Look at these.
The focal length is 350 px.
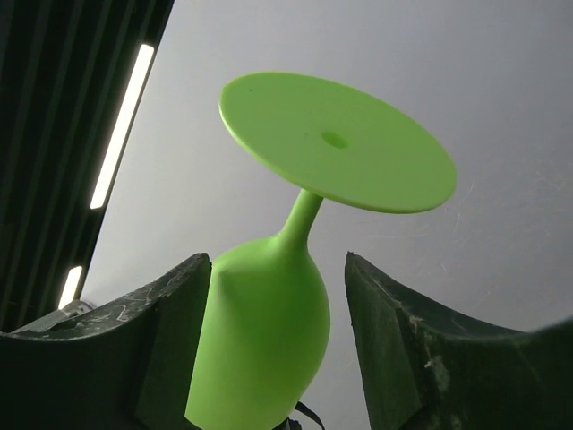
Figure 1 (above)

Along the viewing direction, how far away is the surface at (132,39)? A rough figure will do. about 2.2 m
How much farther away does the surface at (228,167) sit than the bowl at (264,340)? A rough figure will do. about 0.6 m
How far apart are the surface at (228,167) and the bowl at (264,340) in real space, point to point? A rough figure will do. about 0.6 m
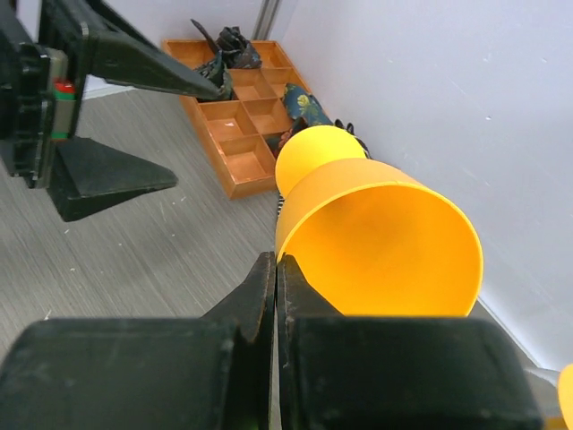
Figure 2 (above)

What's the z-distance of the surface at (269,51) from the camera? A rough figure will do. about 0.8 m
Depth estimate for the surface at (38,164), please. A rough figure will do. about 0.2 m
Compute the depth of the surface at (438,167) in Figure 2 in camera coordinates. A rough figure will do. about 0.6 m
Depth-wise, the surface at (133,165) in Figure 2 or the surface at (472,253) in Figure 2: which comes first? the surface at (472,253) in Figure 2
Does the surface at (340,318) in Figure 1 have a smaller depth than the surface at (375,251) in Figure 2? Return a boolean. false
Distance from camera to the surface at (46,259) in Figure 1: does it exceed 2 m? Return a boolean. true
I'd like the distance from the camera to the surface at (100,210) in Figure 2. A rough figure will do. about 0.2 m
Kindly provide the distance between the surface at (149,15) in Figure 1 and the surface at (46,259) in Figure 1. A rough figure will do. about 1.9 m
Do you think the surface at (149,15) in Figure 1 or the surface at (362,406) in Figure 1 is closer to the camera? the surface at (362,406) in Figure 1
